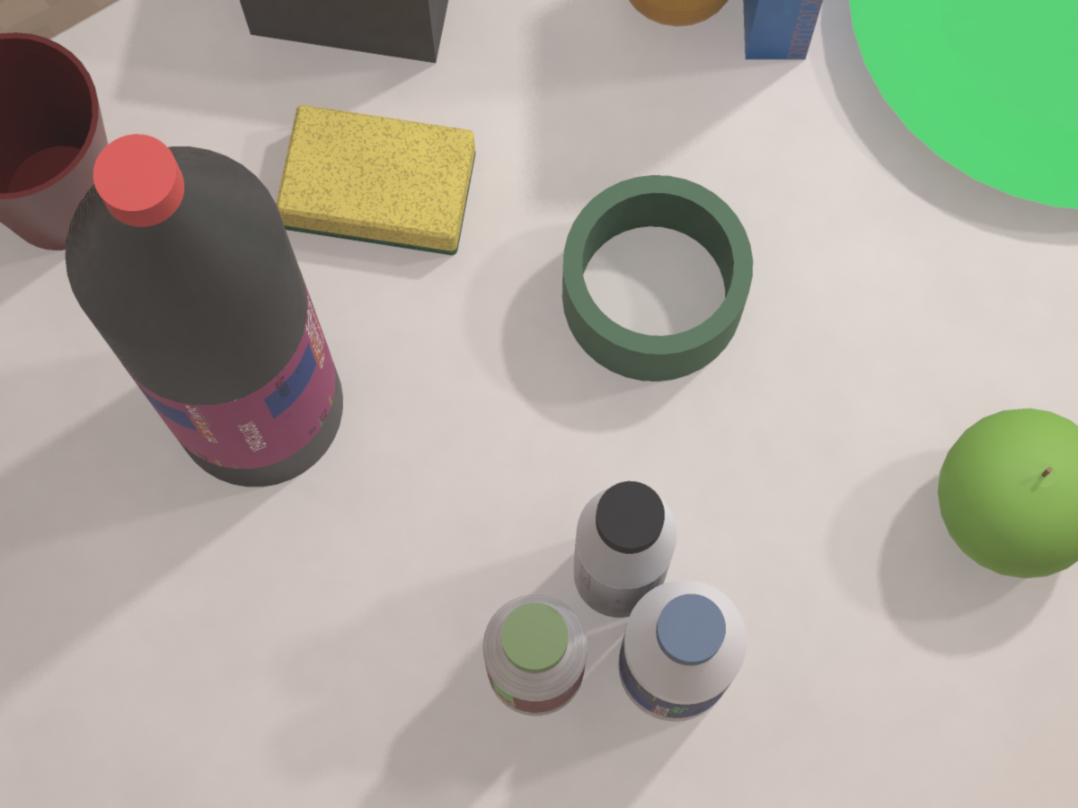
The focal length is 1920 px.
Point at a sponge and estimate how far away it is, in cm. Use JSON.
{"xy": [376, 180], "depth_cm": 99.7}
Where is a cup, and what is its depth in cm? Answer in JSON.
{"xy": [45, 137], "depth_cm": 101.9}
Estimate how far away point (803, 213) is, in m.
1.02
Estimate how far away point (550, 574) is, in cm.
96.9
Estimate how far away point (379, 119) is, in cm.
100.6
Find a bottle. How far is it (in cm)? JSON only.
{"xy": [622, 548], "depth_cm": 83.6}
